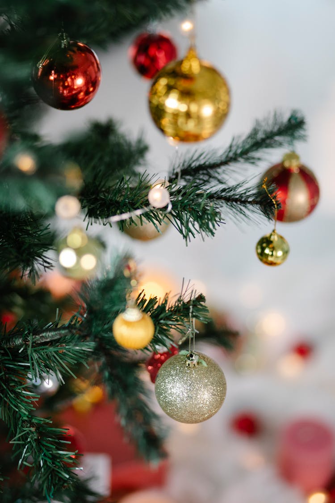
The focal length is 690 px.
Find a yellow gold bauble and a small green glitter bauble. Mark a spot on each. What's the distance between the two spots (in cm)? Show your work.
Yellow gold bauble: pixel (189, 99), depth ≈ 63.4 cm
Small green glitter bauble: pixel (190, 389), depth ≈ 54.9 cm
Offset in the image plane ≈ 25.0 cm
Depth offset = 63.4 − 54.9 = 8.5 cm
Distance = √(offset in the image plane² + depth offset²) = √(25.0² + 8.5²) = 26.4 cm
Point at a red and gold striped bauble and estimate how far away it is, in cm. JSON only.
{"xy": [294, 188], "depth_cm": 65.3}
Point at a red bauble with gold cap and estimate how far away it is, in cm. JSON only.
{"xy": [67, 75], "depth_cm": 57.3}
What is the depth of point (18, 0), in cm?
56.0
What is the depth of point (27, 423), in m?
0.53
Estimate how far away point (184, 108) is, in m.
0.64
